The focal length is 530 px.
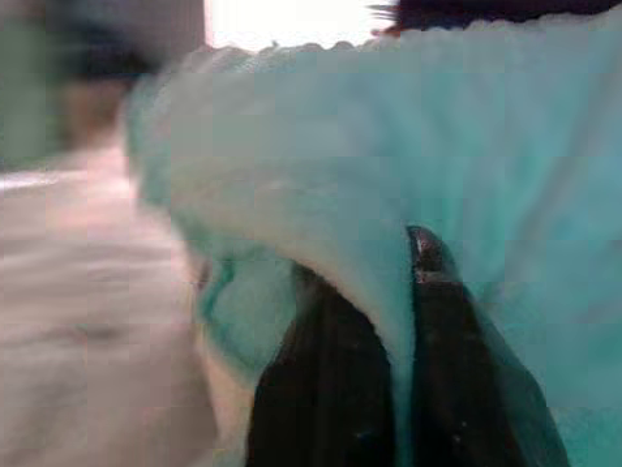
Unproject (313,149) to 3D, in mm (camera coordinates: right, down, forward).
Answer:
(1, -17, 107)

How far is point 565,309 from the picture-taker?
3.80 inches

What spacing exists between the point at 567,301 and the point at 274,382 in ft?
0.207

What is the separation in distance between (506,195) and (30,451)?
1.137 meters

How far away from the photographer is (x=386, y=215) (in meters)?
0.083

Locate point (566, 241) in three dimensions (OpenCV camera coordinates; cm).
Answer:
(5.4, 0.2, 10.8)

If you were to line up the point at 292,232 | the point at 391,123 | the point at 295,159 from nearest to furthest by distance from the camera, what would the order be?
the point at 292,232 < the point at 295,159 < the point at 391,123

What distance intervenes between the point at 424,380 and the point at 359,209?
30 mm

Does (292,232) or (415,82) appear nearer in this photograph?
(292,232)

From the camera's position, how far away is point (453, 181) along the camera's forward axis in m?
0.117

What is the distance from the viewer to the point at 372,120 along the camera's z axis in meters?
0.123

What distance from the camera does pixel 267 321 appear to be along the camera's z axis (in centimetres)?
9.8

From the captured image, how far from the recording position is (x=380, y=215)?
3.24 inches

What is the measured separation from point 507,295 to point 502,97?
60mm

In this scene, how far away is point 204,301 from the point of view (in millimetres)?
117

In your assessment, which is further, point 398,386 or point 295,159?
point 295,159

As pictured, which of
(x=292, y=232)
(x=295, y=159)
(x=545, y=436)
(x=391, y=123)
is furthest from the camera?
(x=391, y=123)

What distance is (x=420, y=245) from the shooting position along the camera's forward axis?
0.077 meters

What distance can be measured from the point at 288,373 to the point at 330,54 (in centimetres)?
11.0

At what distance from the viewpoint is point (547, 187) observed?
11.8 cm

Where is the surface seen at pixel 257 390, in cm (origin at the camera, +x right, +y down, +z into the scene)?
(-0.6, 1.9, 6.5)

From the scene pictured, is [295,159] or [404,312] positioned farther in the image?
[295,159]

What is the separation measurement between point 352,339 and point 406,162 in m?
0.062
